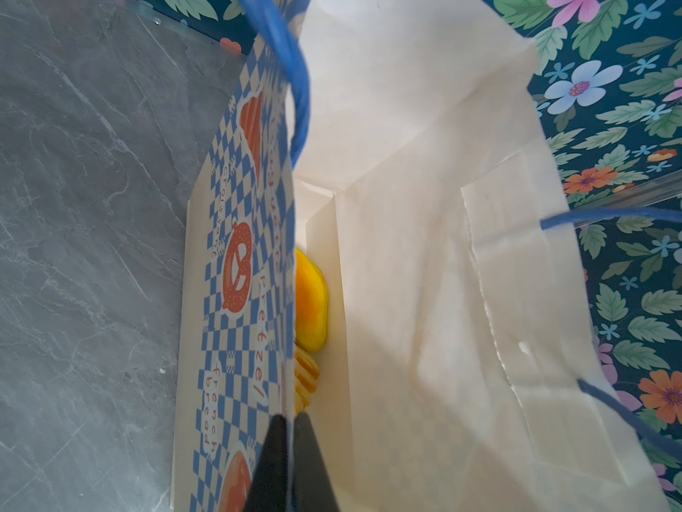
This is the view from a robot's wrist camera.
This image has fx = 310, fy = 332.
Camera-to-point at (419,4) range?
A) 34 cm
B) 15 cm
C) 22 cm
D) 52 cm
=> B)
Give the depth of the point at (166,356) relative to the camera.
A) 28 cm
B) 55 cm
C) 14 cm
D) 108 cm
=> A)
I'm wondering how far the point at (166,356) is from the point at (419,4).
A) 32 cm
B) 19 cm
C) 91 cm
D) 54 cm
=> A)
